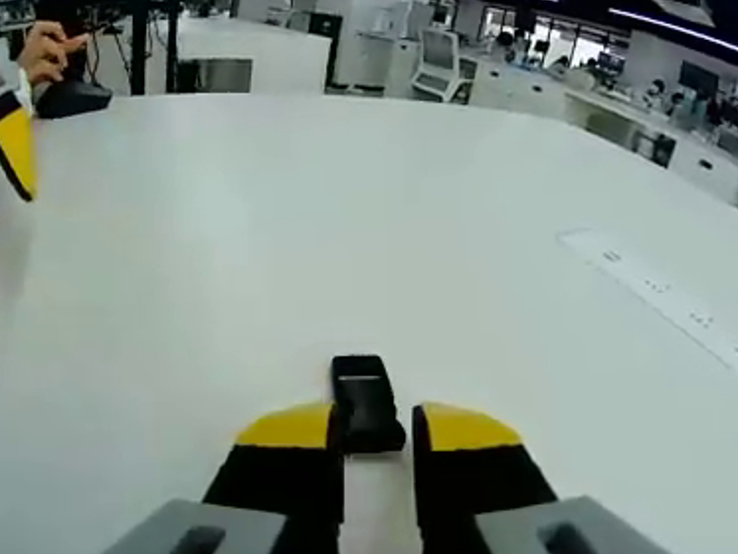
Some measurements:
Let me know the depth of the surface at column 363, row 485. Answer: Around 118 mm
Quick one: depth of the surface at column 60, row 442? Answer: Around 102 mm
Tell me: the surface at column 400, row 285 or the surface at column 408, row 519, which is nearer the camera? Answer: The surface at column 408, row 519
What is the distance between the camera and the surface at column 576, row 165? Answer: Around 514 mm
Is the distance from the camera to the surface at column 499, row 198 smaller than the distance from the camera to the surface at column 564, row 412? Answer: No
Calculate the distance from the surface at column 400, row 285 to the surface at column 576, row 165. Answer: Around 437 mm
